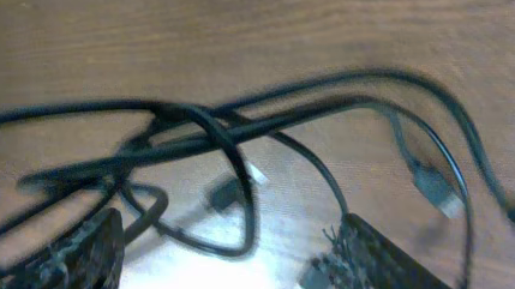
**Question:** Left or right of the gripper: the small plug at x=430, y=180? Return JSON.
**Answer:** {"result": "right"}

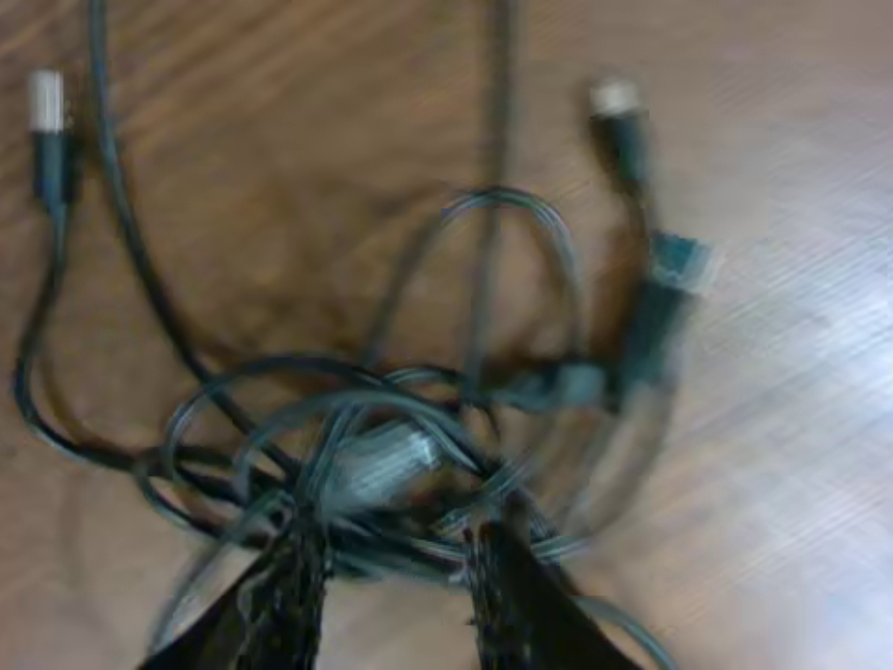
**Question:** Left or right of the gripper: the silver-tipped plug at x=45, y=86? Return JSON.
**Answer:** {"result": "left"}

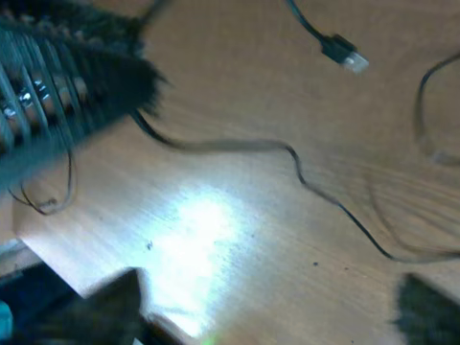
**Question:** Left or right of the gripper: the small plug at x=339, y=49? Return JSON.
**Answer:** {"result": "right"}

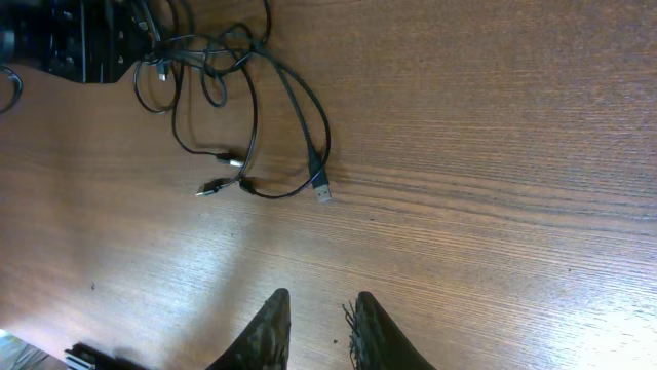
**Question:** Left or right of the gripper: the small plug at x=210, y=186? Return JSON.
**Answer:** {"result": "left"}

